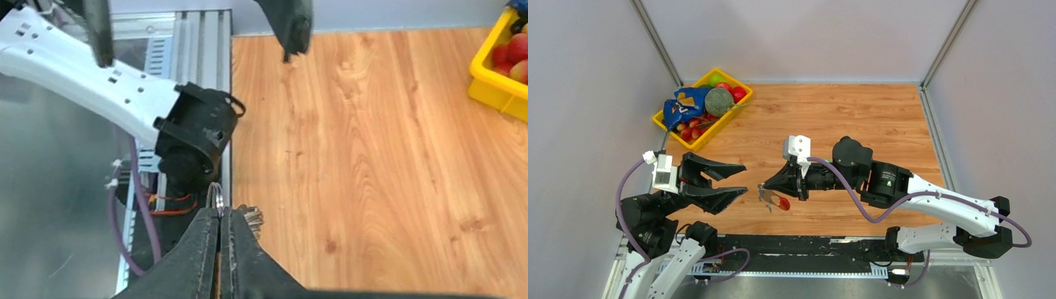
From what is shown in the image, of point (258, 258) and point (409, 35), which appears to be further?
point (409, 35)

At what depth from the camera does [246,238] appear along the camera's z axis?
0.114 metres

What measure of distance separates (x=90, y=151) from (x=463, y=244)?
1.567ft

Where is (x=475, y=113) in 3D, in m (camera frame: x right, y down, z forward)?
(0.281, -0.047, 0.647)

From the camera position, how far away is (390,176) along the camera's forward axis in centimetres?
59.3

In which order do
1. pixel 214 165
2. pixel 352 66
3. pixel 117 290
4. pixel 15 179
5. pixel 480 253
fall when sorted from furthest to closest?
pixel 352 66 → pixel 15 179 → pixel 480 253 → pixel 117 290 → pixel 214 165

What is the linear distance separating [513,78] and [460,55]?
0.346 feet

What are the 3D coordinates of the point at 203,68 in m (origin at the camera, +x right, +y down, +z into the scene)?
(-0.091, -0.121, 0.684)

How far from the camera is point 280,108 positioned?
0.649 m

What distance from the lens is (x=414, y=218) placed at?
564 millimetres

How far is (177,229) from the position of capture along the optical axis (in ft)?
1.780

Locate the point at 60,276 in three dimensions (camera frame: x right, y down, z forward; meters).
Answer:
(-0.237, 0.149, 0.510)

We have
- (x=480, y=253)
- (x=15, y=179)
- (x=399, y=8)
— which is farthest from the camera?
(x=399, y=8)

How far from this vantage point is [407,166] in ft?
1.972

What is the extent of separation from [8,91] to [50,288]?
32.4cm

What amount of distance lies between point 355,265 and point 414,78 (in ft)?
0.975

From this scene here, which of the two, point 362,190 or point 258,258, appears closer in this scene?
point 258,258

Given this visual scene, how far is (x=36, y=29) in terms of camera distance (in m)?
0.447

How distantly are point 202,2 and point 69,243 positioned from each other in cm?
42.4

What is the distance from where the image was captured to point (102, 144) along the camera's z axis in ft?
2.000

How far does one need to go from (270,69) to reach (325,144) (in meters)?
0.152

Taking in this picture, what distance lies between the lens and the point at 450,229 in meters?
0.556

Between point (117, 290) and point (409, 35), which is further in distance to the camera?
point (409, 35)
